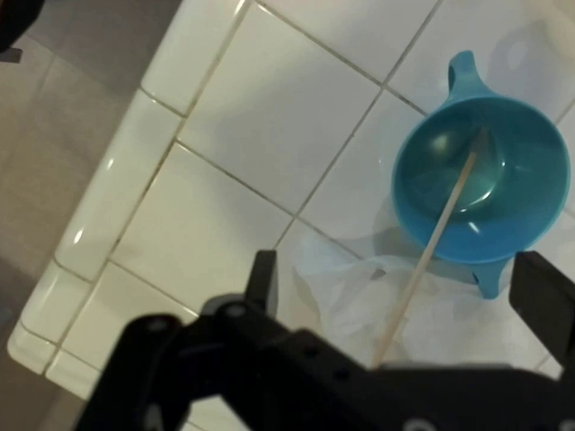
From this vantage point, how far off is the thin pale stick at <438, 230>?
257 mm
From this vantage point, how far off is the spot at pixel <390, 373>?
91 mm
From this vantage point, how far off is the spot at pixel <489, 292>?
257 mm
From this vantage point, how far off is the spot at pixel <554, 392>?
75 mm
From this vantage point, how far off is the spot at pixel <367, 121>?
299 mm
